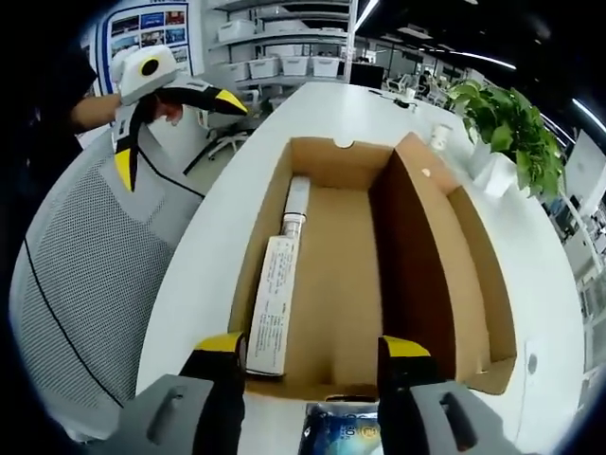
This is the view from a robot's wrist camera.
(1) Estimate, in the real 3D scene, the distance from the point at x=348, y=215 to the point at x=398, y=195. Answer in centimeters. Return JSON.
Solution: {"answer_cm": 7.9}
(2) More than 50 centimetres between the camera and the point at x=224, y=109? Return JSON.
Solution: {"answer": false}
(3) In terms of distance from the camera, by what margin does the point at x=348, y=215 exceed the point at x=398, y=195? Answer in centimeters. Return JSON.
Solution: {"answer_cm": 5.1}
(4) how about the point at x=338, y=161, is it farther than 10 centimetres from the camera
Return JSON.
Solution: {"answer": true}
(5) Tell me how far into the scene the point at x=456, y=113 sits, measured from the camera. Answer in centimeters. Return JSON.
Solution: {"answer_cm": 348.6}
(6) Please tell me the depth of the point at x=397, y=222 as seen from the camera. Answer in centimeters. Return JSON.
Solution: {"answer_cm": 22.8}
